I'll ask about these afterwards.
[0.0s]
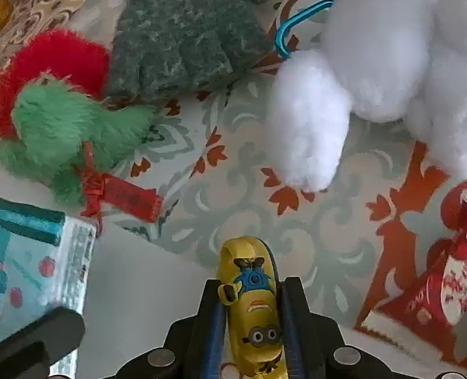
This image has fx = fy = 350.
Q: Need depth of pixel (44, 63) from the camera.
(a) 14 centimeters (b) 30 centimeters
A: a
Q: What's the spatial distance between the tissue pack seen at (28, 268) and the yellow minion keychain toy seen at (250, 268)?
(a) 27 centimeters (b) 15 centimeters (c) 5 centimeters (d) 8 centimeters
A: d
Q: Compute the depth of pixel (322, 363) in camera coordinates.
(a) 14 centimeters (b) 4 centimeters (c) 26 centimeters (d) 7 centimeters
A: d
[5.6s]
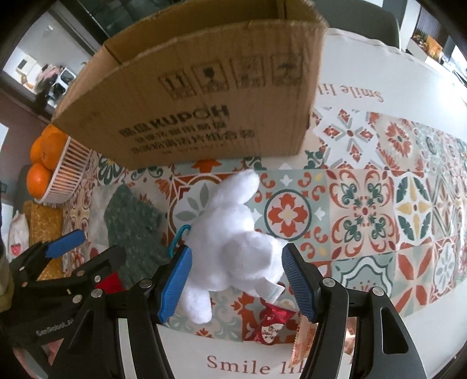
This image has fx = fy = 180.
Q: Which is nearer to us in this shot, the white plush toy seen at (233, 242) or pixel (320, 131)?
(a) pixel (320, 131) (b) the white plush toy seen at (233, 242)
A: b
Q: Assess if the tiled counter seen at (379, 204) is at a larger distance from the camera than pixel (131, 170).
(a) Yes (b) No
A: b
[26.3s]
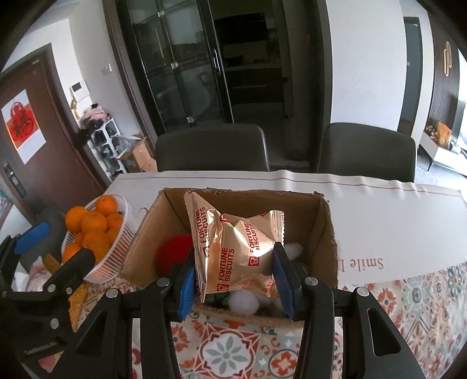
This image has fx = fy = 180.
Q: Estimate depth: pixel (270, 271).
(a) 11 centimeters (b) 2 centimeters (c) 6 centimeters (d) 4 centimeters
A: a
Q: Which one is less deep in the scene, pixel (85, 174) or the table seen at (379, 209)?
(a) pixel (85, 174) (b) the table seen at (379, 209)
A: b
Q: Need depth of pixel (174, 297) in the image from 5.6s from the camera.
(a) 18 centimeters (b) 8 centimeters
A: b
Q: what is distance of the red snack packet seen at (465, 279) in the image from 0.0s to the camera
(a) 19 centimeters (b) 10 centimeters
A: b
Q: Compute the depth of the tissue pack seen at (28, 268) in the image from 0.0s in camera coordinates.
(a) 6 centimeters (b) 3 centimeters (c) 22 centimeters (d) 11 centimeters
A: d
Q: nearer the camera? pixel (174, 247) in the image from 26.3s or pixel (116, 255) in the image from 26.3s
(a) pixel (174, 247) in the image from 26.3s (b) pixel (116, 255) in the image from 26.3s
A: a
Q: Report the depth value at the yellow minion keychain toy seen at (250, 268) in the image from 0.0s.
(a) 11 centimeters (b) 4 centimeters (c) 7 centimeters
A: a
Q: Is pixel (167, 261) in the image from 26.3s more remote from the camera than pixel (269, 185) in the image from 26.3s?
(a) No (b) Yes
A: a
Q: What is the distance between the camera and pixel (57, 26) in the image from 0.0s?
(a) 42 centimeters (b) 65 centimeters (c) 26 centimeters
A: c
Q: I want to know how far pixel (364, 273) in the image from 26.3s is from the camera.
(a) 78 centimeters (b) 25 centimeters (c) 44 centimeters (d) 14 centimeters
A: b
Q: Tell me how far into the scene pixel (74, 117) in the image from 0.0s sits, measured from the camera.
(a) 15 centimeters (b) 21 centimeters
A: a
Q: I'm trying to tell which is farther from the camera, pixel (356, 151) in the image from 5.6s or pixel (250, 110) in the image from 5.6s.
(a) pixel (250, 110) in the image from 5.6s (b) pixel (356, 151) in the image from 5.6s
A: b
